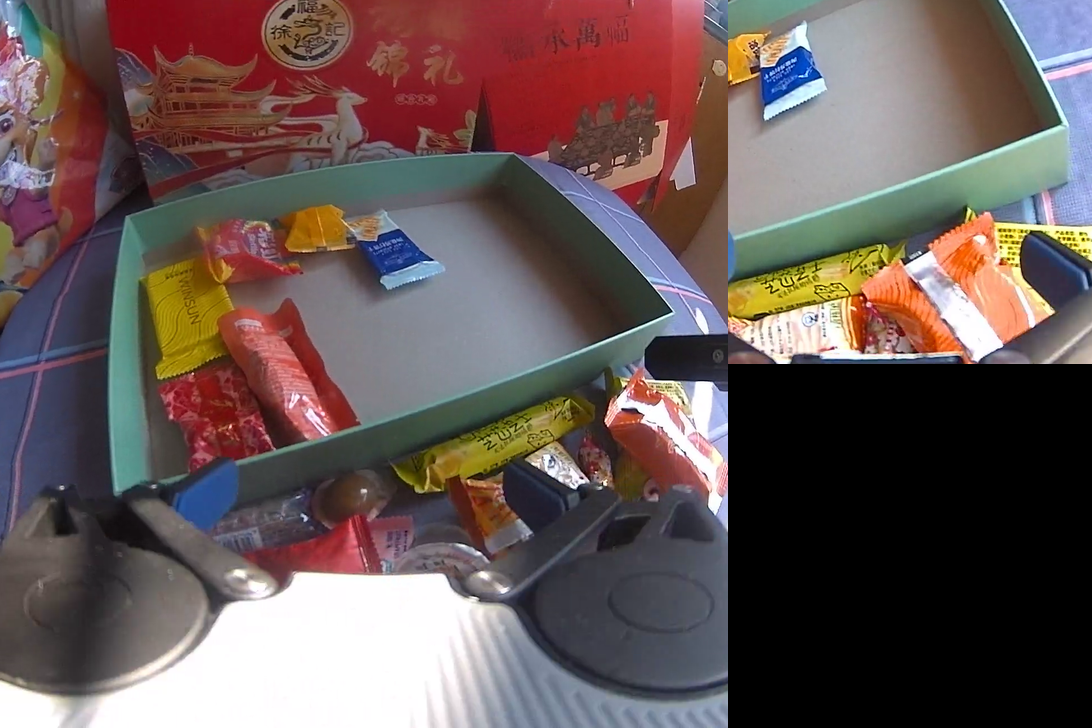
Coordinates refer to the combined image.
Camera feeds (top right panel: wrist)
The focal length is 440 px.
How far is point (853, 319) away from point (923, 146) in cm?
11.9

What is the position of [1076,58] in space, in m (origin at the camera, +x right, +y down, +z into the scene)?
(0.117, -0.082, 0.283)

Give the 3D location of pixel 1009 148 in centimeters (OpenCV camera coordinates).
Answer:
(4.7, -1.5, 20.4)

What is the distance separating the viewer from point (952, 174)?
0.693ft

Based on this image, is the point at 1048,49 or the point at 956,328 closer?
the point at 956,328

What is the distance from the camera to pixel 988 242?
0.21 metres

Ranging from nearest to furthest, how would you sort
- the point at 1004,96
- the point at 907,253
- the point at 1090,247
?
the point at 1090,247 < the point at 907,253 < the point at 1004,96

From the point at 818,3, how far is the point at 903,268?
10.66 inches

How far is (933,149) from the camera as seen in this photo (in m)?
0.28

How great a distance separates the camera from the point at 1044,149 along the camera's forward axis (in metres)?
0.21

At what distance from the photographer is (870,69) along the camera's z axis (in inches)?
13.09

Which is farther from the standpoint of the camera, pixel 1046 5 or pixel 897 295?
pixel 1046 5

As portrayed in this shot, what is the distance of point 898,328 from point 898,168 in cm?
10.7

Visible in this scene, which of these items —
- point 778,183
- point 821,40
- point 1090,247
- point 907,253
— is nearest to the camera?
point 1090,247

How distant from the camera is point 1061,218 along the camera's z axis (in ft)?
0.78

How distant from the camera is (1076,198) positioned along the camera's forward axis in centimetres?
24.1

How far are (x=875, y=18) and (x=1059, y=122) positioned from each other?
21.4cm

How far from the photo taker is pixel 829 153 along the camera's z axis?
307mm

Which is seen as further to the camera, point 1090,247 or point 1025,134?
point 1025,134

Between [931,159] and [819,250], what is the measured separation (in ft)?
0.29

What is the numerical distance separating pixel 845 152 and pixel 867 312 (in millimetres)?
117

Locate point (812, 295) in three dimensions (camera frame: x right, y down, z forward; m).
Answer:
(-0.055, 0.066, 0.246)

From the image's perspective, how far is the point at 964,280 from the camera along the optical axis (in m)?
0.20
